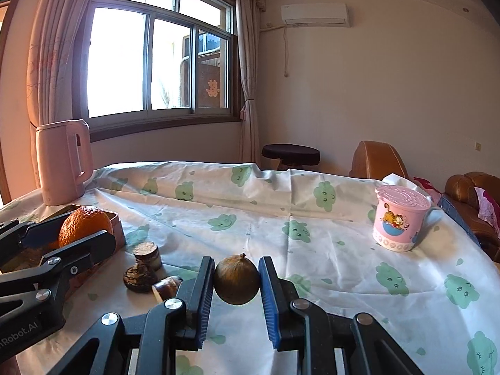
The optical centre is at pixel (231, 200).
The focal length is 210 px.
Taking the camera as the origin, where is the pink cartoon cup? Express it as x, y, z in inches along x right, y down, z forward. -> (9.6, 0.2, 9.5)
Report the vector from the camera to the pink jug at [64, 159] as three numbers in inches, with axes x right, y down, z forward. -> (-17.0, -4.8, 16.1)
